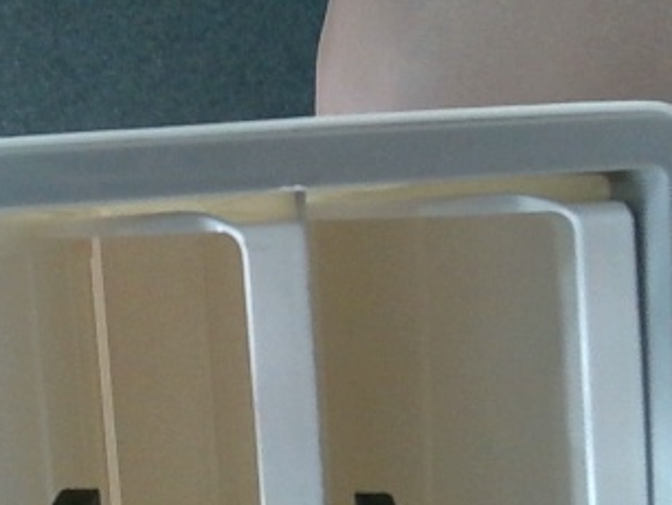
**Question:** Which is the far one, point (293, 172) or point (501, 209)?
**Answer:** Point (501, 209).

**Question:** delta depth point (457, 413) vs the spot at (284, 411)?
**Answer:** 7.2cm.

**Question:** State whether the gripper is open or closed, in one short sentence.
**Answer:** The gripper looks open, as the two black tips at the bottom edge are apart.

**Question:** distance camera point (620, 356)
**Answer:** 17.4cm.

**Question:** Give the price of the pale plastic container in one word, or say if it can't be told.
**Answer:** Unknown

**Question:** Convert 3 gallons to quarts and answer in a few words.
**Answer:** 12 quarts

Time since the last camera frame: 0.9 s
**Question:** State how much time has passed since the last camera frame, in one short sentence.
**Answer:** 0.9 s have passed since the last camera frame.

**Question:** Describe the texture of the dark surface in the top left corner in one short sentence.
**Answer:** The dark surface has a fine, speckled texture.

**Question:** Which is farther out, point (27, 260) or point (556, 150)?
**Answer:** Point (27, 260).

